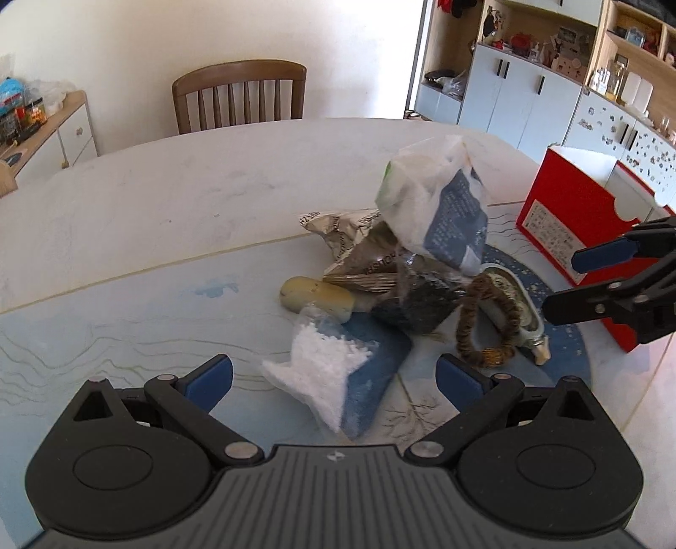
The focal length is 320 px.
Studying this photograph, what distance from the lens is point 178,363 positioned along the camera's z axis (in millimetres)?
186

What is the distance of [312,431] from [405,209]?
14.0 centimetres

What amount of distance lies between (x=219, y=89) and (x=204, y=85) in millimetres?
75

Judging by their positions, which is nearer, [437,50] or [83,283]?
[83,283]

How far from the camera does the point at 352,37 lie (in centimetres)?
92.7

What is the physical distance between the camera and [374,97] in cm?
116.0

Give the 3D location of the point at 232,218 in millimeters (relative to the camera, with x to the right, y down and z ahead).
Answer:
(-98, -61, 289)

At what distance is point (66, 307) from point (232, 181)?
0.224 metres

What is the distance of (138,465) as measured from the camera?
47 millimetres

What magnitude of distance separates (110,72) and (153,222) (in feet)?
3.093

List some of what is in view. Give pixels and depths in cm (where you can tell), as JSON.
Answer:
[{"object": "dark pouch", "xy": [418, 304], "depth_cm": 20.0}, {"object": "blue packet", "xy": [372, 380], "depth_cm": 19.0}, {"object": "pale table", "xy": [169, 203], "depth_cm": 30.2}, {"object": "brown bead bracelet", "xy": [482, 325]}, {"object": "open red box", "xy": [579, 228], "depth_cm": 24.7}, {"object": "silver foil wrapper", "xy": [351, 245], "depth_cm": 23.8}]

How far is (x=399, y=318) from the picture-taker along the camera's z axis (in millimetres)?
209

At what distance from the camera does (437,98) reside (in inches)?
96.89

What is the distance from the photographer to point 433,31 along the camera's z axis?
7.105 ft

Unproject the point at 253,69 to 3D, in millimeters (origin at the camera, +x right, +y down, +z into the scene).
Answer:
(-265, -700, 844)

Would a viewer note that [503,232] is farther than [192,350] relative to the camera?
Yes

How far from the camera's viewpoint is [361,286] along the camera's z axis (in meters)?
0.226

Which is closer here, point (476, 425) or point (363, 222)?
point (476, 425)
